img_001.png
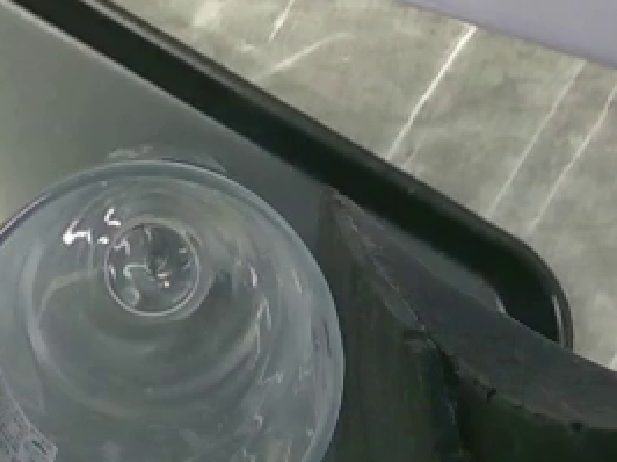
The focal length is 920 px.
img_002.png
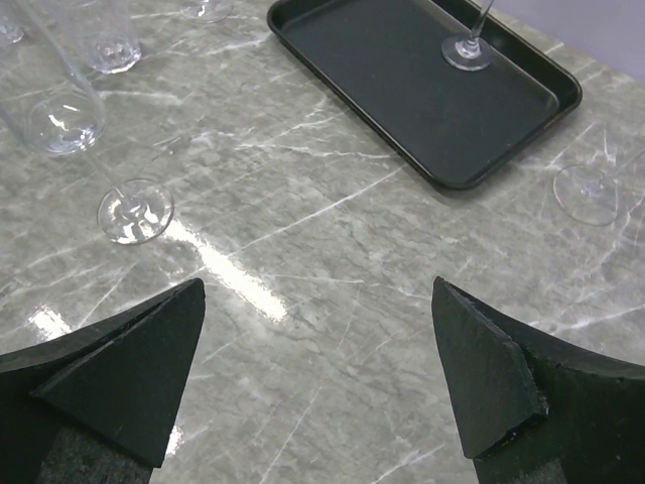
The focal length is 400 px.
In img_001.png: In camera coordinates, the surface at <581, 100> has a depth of 37.7 centimeters.
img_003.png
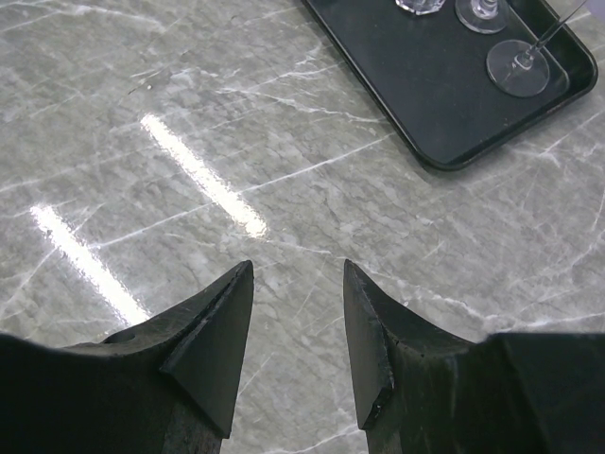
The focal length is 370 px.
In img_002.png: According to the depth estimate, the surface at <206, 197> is 40.4 centimeters from the camera.
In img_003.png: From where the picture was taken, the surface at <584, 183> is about 38.5 centimeters away.
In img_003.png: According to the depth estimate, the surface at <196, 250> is 33.7 centimeters from the camera.
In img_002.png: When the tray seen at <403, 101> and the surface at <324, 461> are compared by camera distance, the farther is the tray seen at <403, 101>.
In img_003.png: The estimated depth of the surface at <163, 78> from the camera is 37.8 centimeters.
